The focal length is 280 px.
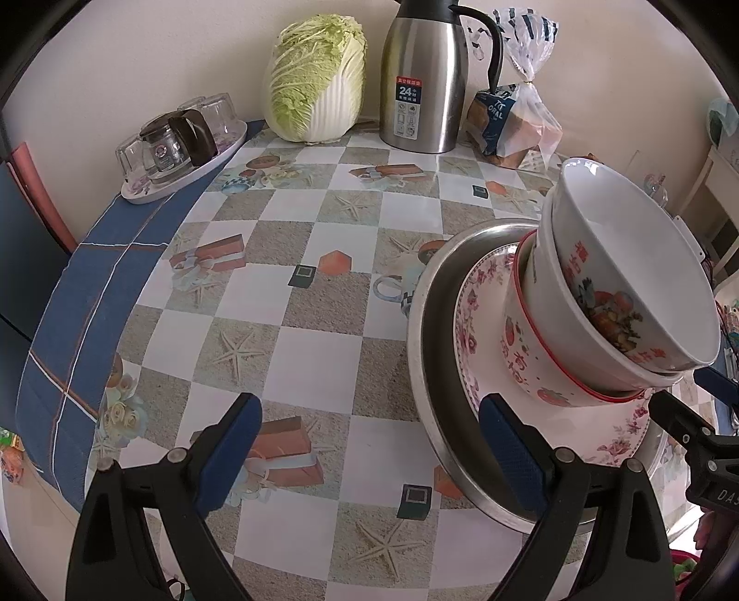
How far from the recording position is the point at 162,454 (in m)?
0.163

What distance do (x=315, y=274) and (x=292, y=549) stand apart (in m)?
0.222

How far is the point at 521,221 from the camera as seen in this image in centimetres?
20.0

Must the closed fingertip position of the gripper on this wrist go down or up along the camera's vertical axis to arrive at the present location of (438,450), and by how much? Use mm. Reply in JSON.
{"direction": "down", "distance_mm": 29}

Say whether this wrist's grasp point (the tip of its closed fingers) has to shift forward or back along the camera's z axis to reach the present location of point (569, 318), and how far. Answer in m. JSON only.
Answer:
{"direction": "back", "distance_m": 0.045}

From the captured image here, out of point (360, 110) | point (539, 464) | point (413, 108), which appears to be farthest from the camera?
point (360, 110)

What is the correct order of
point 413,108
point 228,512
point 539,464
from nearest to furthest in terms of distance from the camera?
point 539,464
point 228,512
point 413,108

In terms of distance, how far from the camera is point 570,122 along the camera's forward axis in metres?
0.352

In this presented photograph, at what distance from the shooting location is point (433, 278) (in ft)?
0.560

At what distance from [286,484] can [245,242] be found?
0.231m

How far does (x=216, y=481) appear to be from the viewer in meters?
0.065

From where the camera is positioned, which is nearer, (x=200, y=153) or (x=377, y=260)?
(x=377, y=260)

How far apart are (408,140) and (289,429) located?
397 millimetres

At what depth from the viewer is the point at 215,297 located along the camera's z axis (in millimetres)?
235

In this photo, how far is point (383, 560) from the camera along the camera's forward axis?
13.5 centimetres

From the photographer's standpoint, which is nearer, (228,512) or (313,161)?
(228,512)

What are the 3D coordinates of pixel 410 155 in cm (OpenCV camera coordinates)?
(6.1, -23.6, 36.0)

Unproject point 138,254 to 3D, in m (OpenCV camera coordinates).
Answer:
(-0.294, -0.081, 0.268)

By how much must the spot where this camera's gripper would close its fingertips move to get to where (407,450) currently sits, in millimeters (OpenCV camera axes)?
(27, 55, 45)

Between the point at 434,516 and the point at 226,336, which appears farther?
the point at 226,336

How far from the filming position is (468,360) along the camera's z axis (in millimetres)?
166

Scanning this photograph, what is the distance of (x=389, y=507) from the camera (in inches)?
6.10

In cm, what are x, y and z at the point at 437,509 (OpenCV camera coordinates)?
(4.6, 12.7, 15.3)

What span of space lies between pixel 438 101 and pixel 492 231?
0.250 m

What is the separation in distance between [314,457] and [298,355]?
7.7 centimetres

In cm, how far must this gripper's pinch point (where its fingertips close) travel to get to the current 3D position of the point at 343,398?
6.9

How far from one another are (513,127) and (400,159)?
17.1 cm
